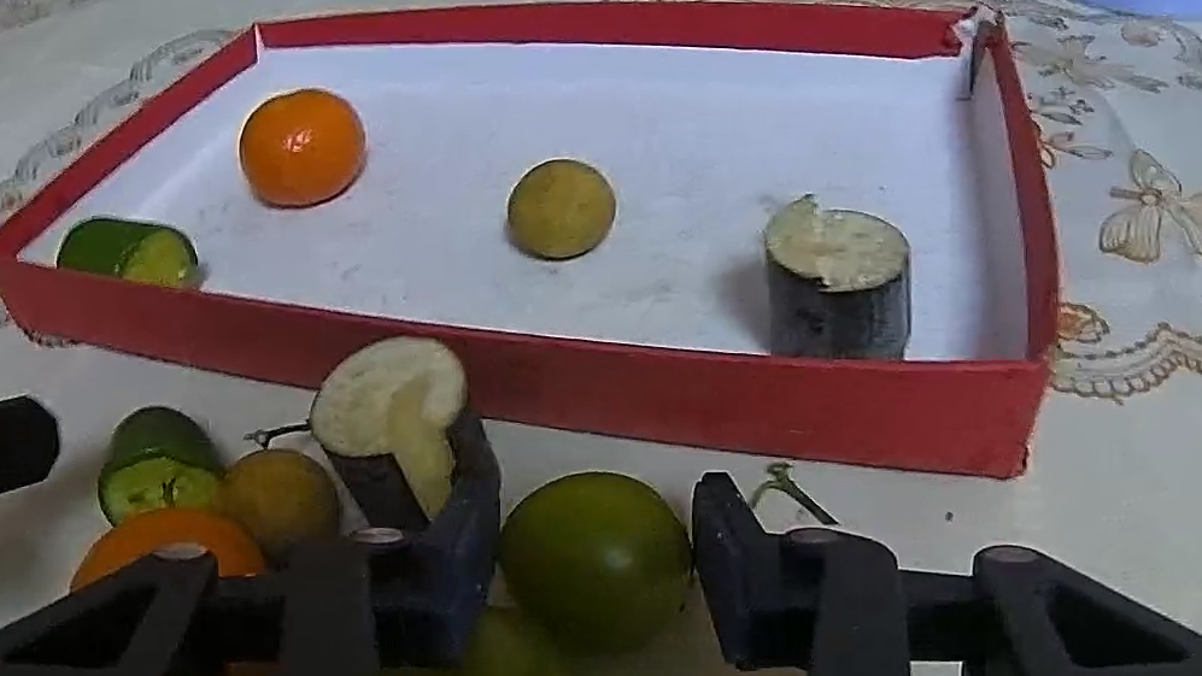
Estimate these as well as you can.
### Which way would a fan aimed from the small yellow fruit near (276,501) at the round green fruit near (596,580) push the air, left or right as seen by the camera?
right

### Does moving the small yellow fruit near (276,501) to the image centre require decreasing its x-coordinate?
no

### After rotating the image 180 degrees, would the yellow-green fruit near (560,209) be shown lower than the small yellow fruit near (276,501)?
yes

